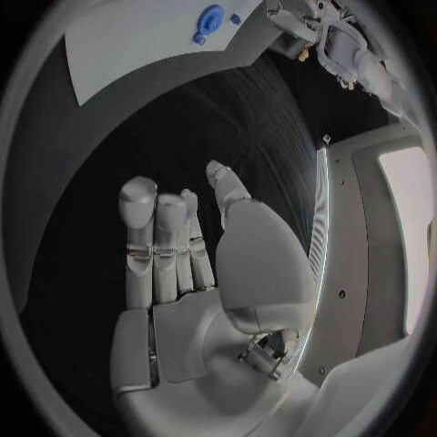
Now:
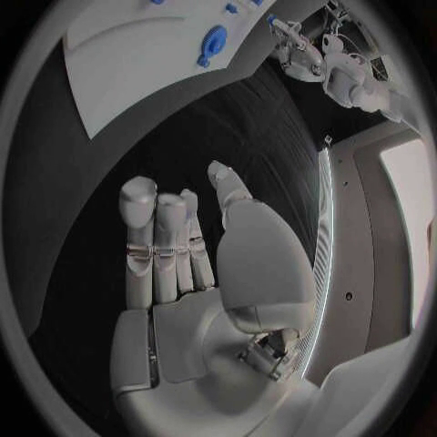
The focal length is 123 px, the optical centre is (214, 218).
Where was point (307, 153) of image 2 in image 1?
[305, 151]
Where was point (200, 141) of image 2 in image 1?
[196, 127]
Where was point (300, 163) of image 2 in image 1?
[298, 159]
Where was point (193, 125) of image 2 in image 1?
[190, 111]
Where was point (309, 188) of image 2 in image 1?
[306, 185]
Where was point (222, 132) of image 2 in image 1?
[219, 120]
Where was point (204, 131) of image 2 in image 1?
[201, 118]
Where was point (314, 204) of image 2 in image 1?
[310, 201]
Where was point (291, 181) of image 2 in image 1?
[288, 176]
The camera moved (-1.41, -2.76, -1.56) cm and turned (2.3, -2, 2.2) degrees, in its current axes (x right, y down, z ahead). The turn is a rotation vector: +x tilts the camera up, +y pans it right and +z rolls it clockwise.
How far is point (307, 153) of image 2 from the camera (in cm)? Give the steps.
Same point in image 1: (305, 151)
Lens distortion: too large to triangulate
Depth by eye ≈ 160.3 cm
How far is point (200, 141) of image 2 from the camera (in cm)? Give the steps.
Same point in image 1: (196, 127)
Lens distortion: too large to triangulate
Depth by eye ≈ 68.2 cm
